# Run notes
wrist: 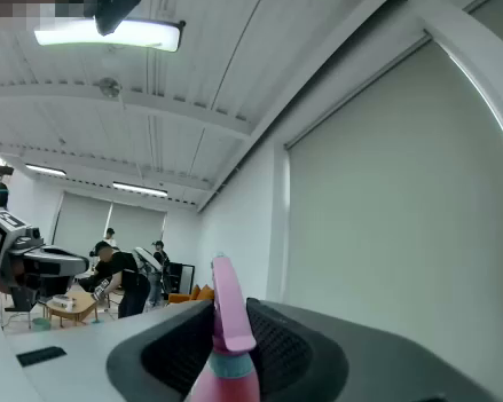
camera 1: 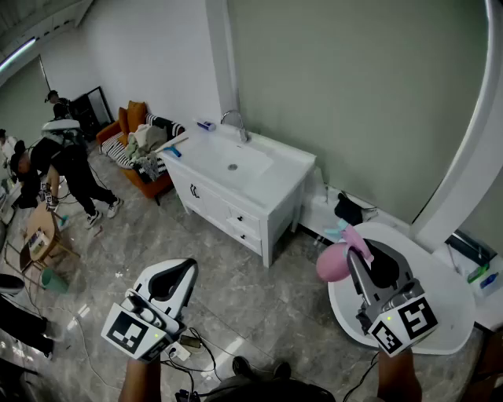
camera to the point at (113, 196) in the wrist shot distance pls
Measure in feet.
11.3
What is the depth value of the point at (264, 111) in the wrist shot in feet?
5.7
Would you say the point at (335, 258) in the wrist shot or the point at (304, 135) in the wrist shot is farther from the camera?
point at (304, 135) in the wrist shot
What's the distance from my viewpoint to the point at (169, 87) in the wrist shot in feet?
4.8
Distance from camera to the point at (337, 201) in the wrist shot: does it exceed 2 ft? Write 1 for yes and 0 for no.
1
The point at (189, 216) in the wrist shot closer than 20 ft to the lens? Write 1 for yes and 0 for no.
1
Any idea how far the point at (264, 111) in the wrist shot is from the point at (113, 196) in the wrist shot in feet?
13.0
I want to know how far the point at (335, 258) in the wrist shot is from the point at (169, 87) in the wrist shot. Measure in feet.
6.8
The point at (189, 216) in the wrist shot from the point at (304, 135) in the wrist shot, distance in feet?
11.8
